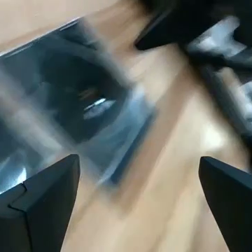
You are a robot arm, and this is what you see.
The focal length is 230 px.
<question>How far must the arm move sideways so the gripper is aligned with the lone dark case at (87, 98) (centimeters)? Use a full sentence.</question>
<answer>The sideways correction needed to align the end effector with the lone dark case at (87, 98) is 4.8 centimeters to the left.</answer>
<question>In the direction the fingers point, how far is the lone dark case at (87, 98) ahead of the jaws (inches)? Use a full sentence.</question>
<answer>Moving straight along its axis, the tool tip reaches the level of the lone dark case at (87, 98) after 5.1 inches.</answer>
